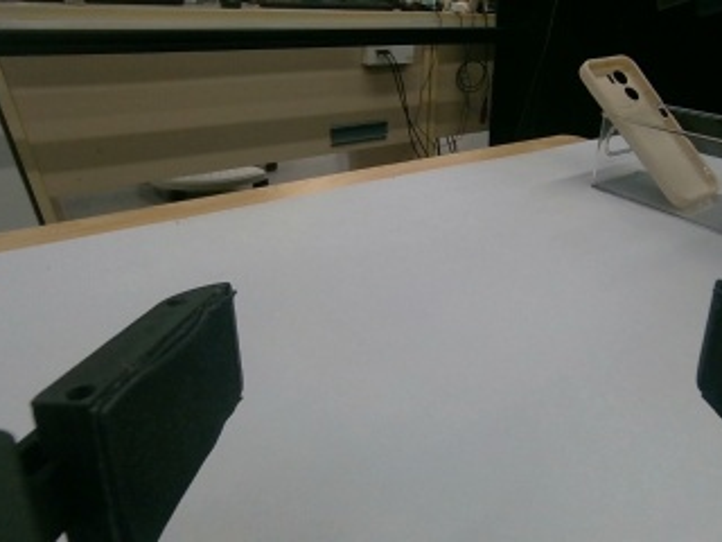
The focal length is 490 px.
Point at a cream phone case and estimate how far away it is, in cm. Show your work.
Pixel: (619, 86)
Endpoints: (600, 59), (700, 202)
Span in pixels = √((700 - 600)² + (202 - 59)²) = 174 px
Physical span ≈ 17.3 cm
Depth = focal length × physical span / span in pixels = 490 × 17.3 / 174 = 48.7 cm
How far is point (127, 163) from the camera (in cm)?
129.7
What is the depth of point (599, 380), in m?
0.242
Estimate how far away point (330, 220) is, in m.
0.408
